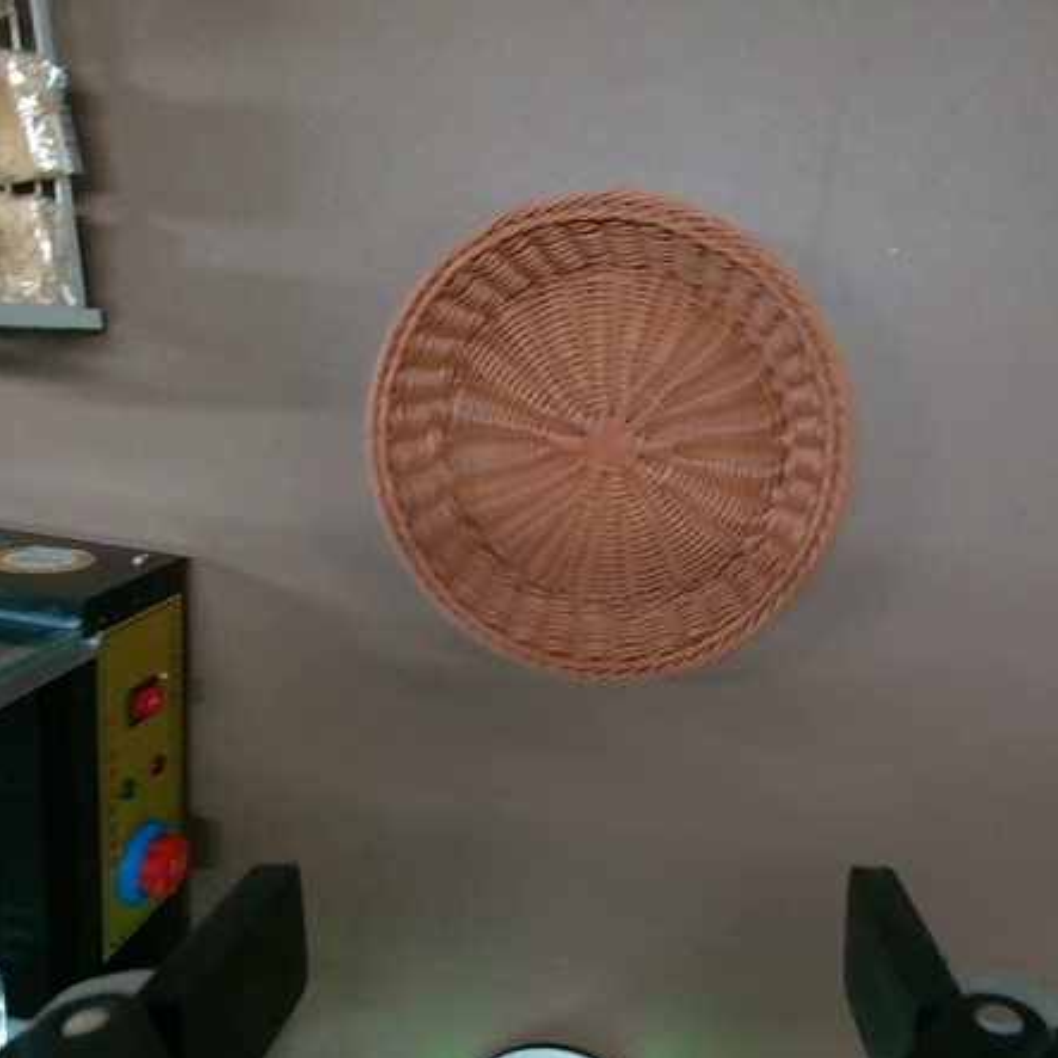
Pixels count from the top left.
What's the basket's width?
11.4 in
